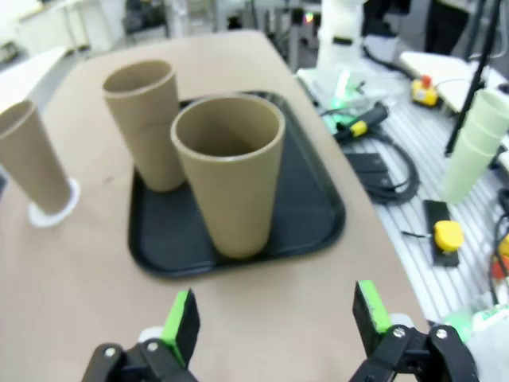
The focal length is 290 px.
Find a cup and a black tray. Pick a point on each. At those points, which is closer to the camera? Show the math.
Cup: pixel (227, 138), depth ≈ 27.0 cm
Black tray: pixel (170, 244), depth ≈ 32.4 cm
Comparison: 27.0 < 32.4
Answer: cup
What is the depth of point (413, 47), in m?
2.809
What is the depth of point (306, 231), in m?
0.333
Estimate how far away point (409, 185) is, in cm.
57.1
